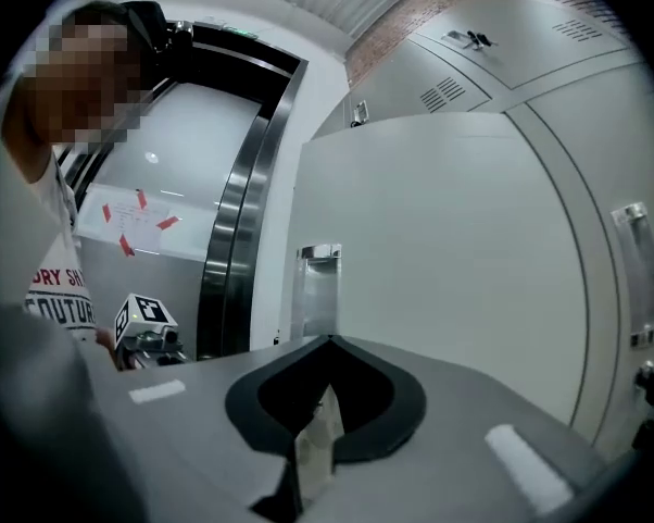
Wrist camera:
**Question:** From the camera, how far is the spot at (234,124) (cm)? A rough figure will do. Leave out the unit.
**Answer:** 75

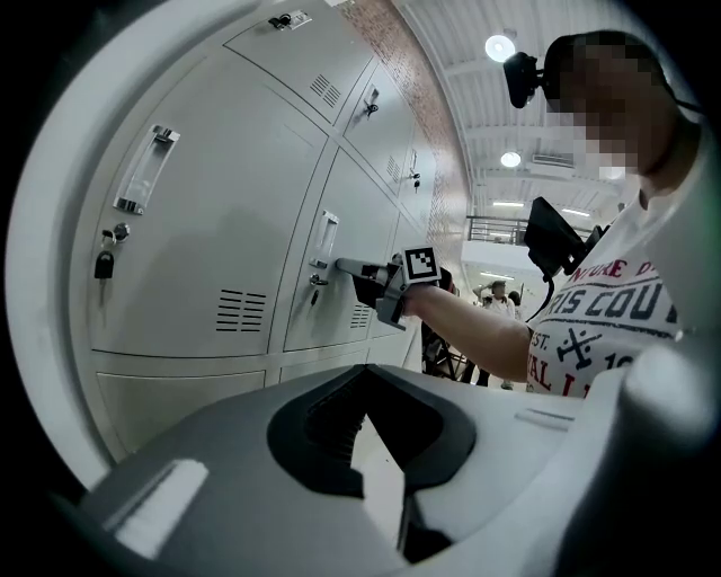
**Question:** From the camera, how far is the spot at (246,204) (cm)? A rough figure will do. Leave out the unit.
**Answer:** 19

